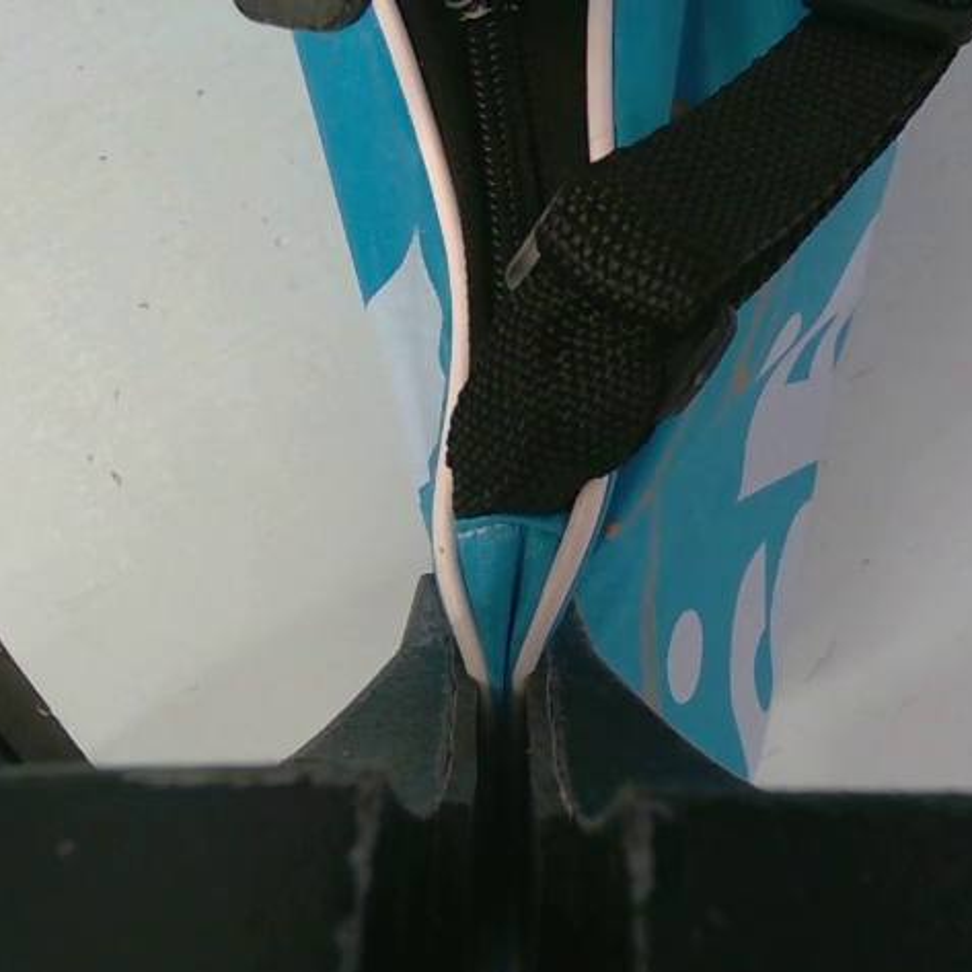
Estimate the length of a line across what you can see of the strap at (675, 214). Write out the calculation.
Physical size ≈ 2.1 cm
Opposite edges: (604, 158), (762, 283)
Apparent size = √((762 − 604)² + (283 − 158)²) = 201 px
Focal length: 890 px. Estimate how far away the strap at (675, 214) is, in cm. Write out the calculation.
Distance = focal length × physical size / apparent size = 890 × 2.1 / 201 = 9.3 cm
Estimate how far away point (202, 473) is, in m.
0.27
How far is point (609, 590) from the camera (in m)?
0.16
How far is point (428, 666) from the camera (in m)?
0.10
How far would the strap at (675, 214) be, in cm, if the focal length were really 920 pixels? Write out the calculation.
Distance = focal length × physical size / apparent size = 920 × 2.1 / 201 = 9.6 cm
